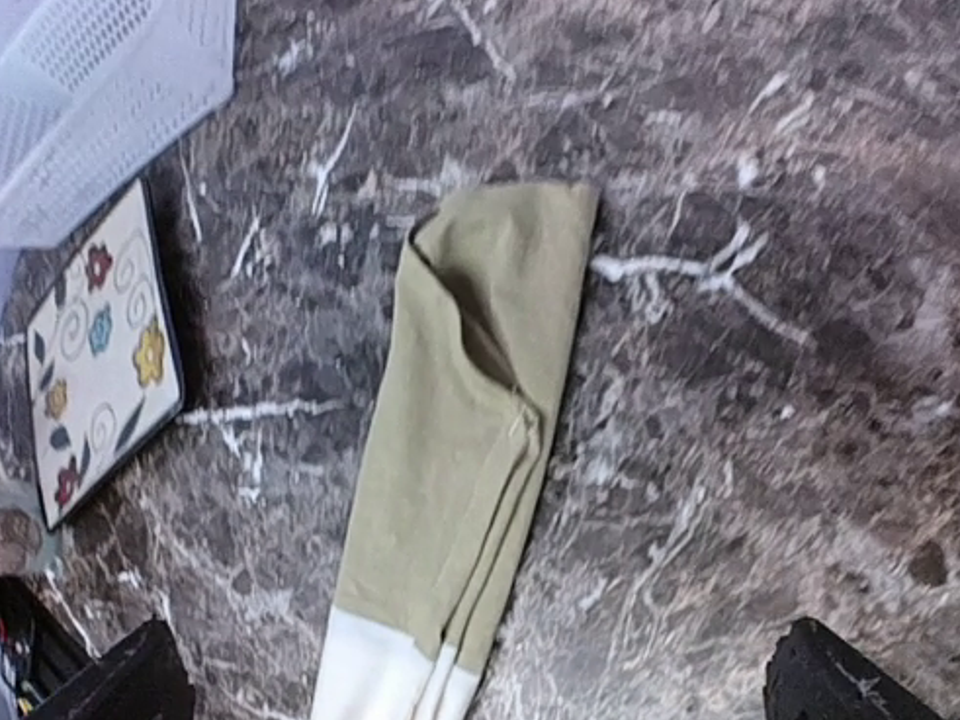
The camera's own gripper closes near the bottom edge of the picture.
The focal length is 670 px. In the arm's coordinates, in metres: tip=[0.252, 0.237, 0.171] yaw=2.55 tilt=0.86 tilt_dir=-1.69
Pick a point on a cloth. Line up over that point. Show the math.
Cloth: pixel (489, 276)
Where the gripper would land: (681, 612)
Error right in the picture ≈ -0.068 m
Error up in the picture ≈ 0.140 m
Picture right, in the arm's axes = (cos(yaw), sin(yaw)) = (cos(2.55), sin(2.55)) = (-0.830, 0.558)
Picture up, in the arm's axes = (-sin(yaw), cos(yaw)) = (-0.558, -0.830)
Move = error right × picture right + error up × picture up = -0.068 × (-0.830, 0.558) + 0.140 × (-0.558, -0.830) = (-0.022, -0.154) m
Target = tip + move = (0.252, 0.237) + (-0.022, -0.154) = (0.230, 0.083) m
Length of the move = √((-0.022)² + (-0.154)²) = 0.156 m
Lined up to begin with (within 0.02 m)? 0.156 ≥ 0.02, so no
